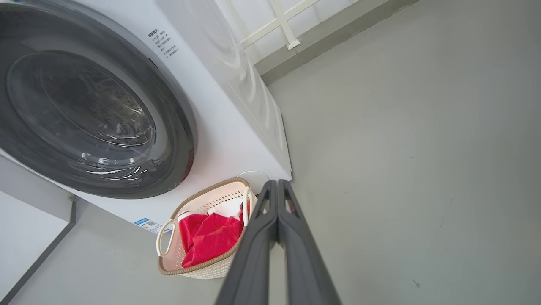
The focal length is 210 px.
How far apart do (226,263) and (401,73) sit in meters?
0.765

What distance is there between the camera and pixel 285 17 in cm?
106.9

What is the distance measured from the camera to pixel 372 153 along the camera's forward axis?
1.797 ft

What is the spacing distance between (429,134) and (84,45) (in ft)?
2.362

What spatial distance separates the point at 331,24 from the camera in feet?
3.546

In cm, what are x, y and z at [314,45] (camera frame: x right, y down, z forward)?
(23.5, -54.2, 106.5)

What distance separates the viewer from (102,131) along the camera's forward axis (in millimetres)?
537

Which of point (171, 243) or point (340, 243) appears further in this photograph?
point (171, 243)

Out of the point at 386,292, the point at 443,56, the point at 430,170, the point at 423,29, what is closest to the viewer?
the point at 386,292

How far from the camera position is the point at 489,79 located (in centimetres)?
49.3

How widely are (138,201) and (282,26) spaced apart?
1053 mm

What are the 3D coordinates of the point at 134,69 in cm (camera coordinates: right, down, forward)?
(-22.7, -13.8, 34.6)

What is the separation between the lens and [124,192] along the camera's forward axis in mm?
562

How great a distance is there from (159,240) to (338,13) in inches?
53.18

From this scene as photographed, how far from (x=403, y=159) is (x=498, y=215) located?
194 millimetres

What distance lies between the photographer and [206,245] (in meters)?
0.496

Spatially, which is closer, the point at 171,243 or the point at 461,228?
the point at 461,228

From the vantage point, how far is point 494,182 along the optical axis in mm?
363

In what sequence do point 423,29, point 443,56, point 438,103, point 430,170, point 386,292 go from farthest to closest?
point 423,29 > point 443,56 > point 438,103 > point 430,170 > point 386,292

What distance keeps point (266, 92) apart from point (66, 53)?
1.803 feet

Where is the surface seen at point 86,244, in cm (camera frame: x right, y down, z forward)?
(-107.3, 54.6, 117.9)

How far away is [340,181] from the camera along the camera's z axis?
1.791ft

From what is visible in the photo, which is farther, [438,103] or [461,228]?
[438,103]
